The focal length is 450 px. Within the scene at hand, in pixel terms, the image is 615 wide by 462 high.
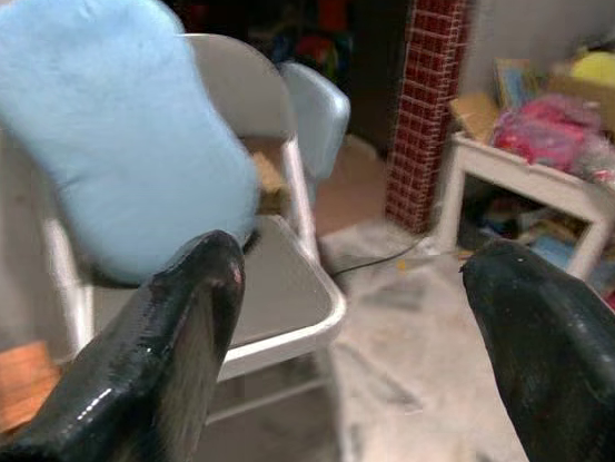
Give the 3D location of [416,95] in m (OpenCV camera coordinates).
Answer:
(0.322, -0.403, 1.325)

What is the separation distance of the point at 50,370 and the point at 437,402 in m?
0.780

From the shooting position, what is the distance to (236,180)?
74.0 centimetres

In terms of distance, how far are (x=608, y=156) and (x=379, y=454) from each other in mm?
823

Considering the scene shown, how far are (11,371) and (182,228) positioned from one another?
0.450 m

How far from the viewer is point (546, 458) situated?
0.069 metres

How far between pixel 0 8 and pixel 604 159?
116.4cm

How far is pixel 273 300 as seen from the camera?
70.5cm

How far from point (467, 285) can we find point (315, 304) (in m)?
0.604

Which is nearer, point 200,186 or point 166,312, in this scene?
point 166,312

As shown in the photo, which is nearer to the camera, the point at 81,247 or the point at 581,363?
the point at 581,363

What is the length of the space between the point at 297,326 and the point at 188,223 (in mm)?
238

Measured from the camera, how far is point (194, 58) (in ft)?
2.347

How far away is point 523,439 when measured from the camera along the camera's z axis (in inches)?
3.01

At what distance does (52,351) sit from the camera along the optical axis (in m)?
0.893

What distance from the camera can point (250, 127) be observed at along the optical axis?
79.5 cm

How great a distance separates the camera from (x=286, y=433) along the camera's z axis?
91.2cm

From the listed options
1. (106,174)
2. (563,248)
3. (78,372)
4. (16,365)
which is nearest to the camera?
(78,372)

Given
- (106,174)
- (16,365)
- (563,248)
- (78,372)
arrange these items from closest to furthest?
(78,372)
(106,174)
(16,365)
(563,248)

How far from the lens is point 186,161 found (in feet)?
2.302

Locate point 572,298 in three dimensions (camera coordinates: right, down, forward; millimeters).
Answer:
(41, 11, 69)

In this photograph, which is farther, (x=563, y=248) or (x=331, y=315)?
(x=563, y=248)

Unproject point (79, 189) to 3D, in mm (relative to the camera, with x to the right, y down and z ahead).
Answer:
(-331, -60, 655)
